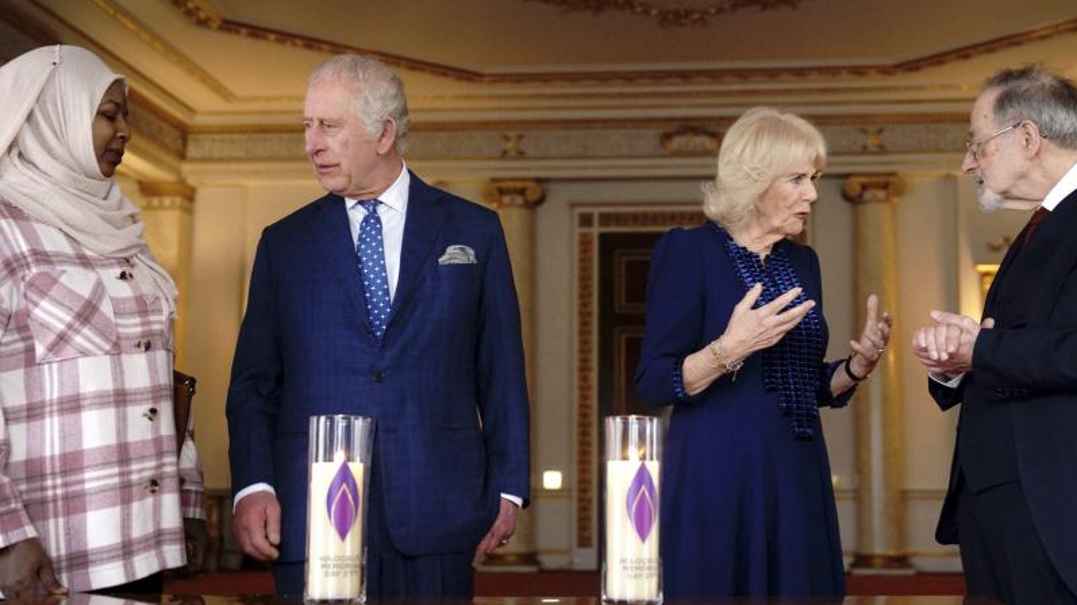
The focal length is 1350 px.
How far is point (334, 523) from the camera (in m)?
1.663
